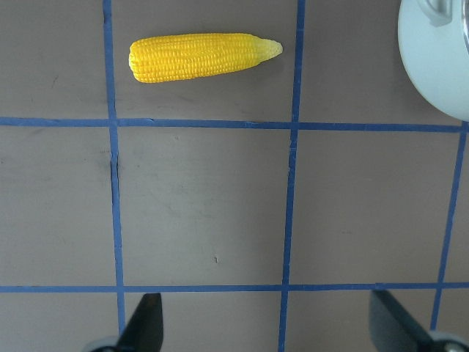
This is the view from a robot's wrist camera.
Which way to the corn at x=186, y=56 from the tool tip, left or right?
left
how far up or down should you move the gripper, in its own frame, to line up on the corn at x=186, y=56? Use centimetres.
17.1 centimetres up
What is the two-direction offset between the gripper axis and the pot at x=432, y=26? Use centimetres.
18.8 centimetres right and 19.1 centimetres up
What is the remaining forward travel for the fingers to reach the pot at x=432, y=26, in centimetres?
20.3 centimetres
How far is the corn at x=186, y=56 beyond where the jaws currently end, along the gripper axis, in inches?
9.8 inches
